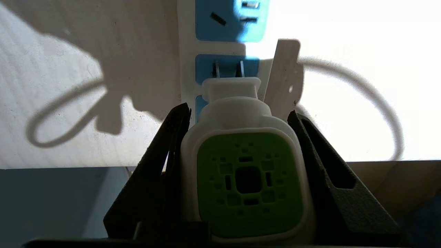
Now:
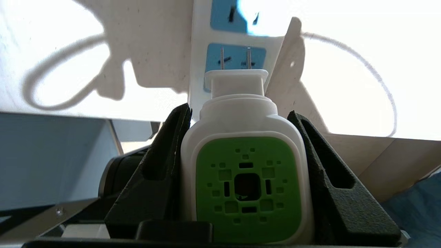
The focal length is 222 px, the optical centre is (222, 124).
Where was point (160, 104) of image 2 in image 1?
hidden
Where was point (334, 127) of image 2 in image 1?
hidden
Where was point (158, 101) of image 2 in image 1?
hidden
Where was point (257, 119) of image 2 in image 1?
moved
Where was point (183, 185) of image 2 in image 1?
on the gripper
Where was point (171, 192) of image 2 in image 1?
on the gripper
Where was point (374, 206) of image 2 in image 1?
on the gripper
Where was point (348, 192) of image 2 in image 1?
on the gripper
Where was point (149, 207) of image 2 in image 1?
on the gripper
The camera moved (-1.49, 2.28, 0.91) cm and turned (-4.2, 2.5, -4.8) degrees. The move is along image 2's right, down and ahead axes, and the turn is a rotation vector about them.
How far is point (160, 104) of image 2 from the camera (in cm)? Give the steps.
In image 1: hidden, so can't triangulate
Estimated depth: about 18.3 cm
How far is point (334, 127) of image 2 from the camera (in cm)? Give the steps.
In image 1: hidden, so can't triangulate
Estimated depth: about 22.0 cm
